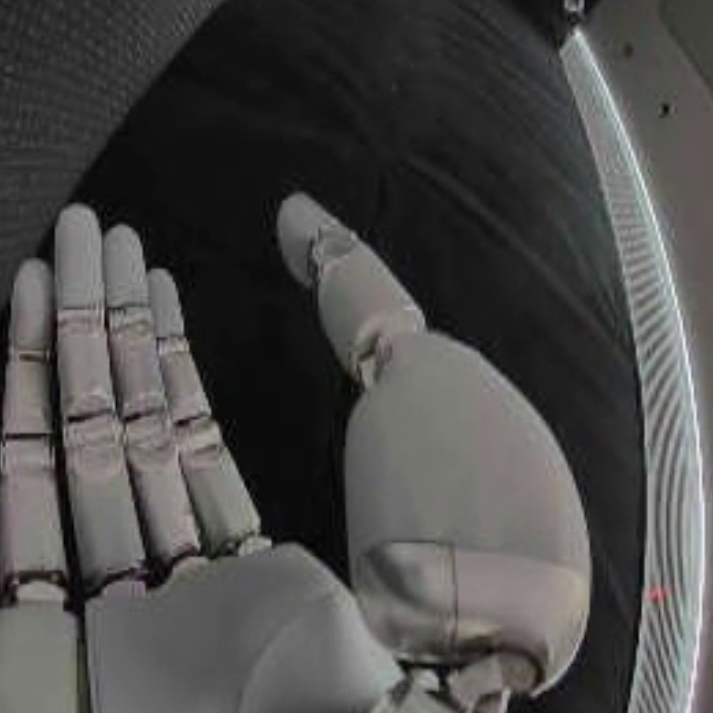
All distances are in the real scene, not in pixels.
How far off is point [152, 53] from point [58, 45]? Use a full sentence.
Measured in 3D, the distance from point [58, 45] to point [152, 53] is 0.139 meters.
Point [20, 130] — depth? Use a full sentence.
The estimated depth of point [20, 130] from the camera is 0.127 meters.
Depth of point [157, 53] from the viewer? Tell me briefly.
The distance between the lens and point [157, 53] is 0.252 meters.
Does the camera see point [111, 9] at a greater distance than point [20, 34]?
yes
